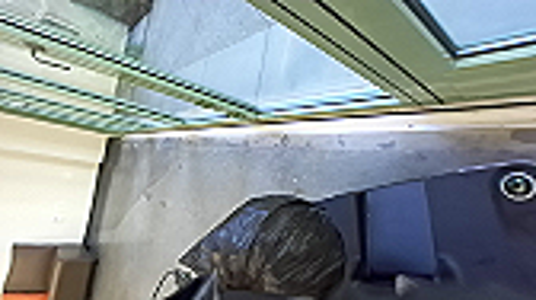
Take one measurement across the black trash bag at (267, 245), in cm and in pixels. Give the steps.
Real size ≈ 34.1 cm
Endpoints: (199, 245), (342, 245)
Size in the image = 342 - 199 = 143 px
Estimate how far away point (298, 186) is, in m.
1.350
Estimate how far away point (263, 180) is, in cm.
156.5
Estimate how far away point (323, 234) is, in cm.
61.0
